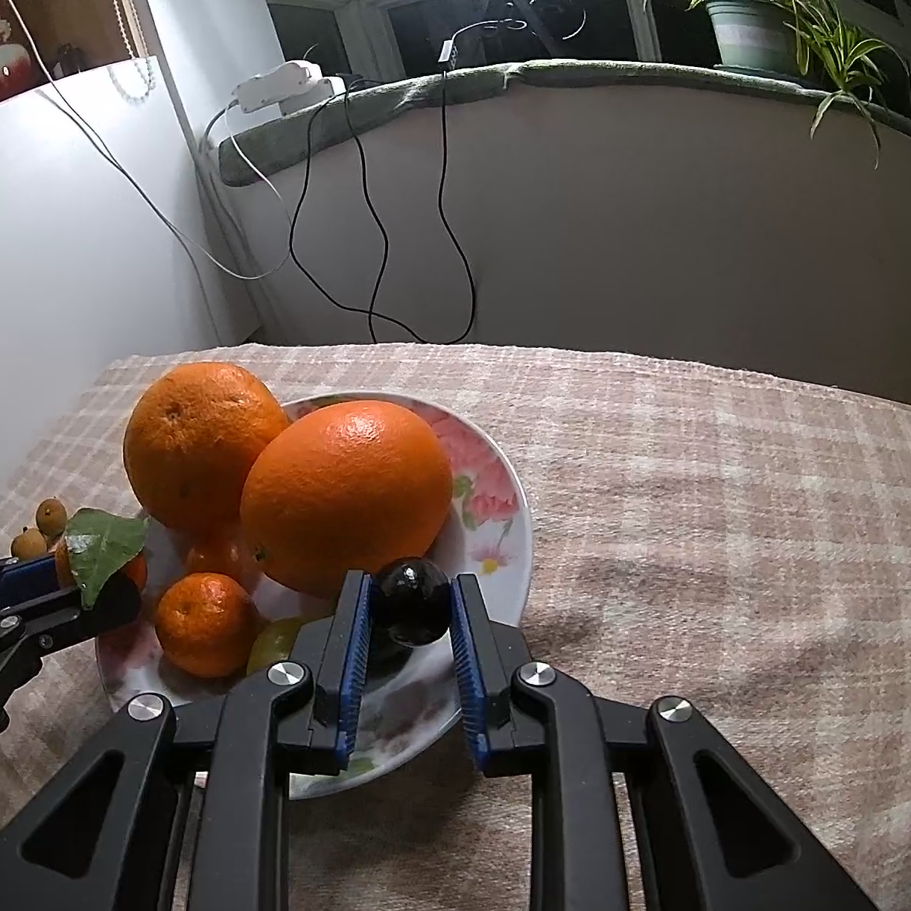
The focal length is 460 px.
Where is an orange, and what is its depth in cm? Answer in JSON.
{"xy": [354, 486], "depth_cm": 13.1}
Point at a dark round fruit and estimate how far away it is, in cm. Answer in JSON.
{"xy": [411, 593], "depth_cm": 11.0}
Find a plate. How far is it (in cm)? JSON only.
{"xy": [486, 535], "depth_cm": 15.1}
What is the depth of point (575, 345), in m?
0.54
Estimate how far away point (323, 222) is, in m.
0.53
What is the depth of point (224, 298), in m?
0.64
